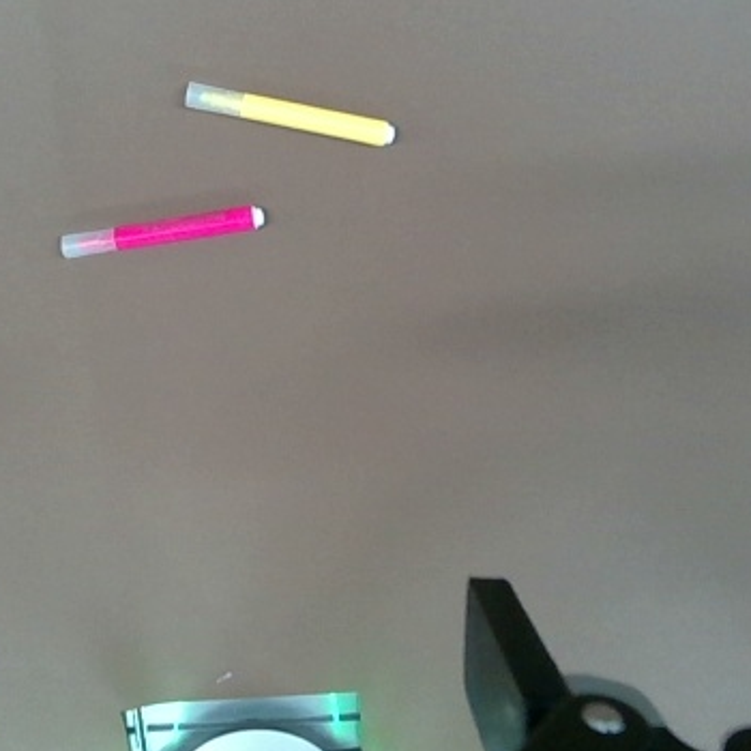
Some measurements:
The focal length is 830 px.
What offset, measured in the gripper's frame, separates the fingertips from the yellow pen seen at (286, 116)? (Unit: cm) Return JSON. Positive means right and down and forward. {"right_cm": 1.4, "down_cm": -12.9, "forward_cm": 37.8}
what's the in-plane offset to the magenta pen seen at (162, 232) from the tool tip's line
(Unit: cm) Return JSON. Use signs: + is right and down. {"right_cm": -6.8, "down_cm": -5.6}
